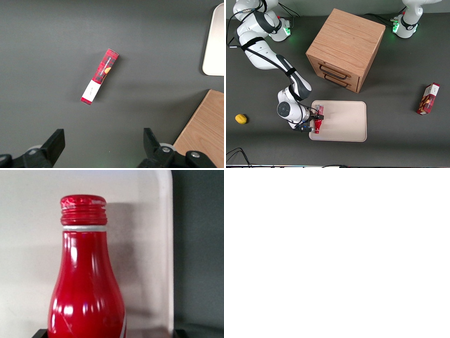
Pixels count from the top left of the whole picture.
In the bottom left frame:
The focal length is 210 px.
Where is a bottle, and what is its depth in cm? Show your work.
Pixel: (87, 309)
Opposite edges: (53, 293), (120, 293)
Apparent size = 120 - 53 = 67 px
True size ~ 4.2 cm
Depth = focal length * true size / apparent size = 210 * 4.2 / 67 = 13.2 cm
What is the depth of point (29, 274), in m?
0.177
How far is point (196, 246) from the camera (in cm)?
14.8
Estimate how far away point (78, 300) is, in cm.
12.1
